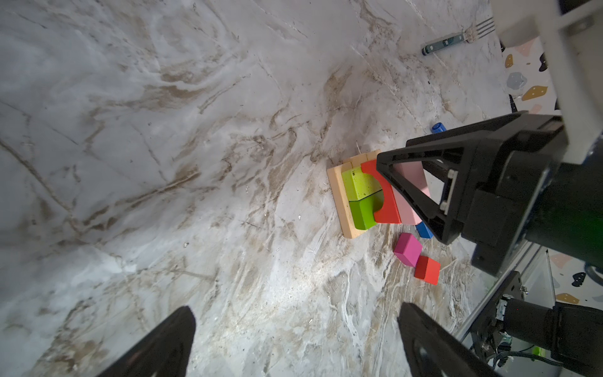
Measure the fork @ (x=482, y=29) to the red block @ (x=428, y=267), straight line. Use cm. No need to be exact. The vector from the fork @ (x=482, y=29) to the red block @ (x=428, y=267) has a length of 43 cm.
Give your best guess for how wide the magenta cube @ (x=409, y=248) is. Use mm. The breadth of the magenta cube @ (x=409, y=248) is about 34 mm.
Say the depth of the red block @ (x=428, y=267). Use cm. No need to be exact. In this image, the depth of the red block @ (x=428, y=267) is roughly 29 cm.
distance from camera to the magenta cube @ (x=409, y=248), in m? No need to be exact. The magenta cube @ (x=409, y=248) appears at a camera distance of 0.27 m.
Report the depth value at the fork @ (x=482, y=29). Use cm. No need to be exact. The distance between the lens and the fork @ (x=482, y=29) is 40 cm.
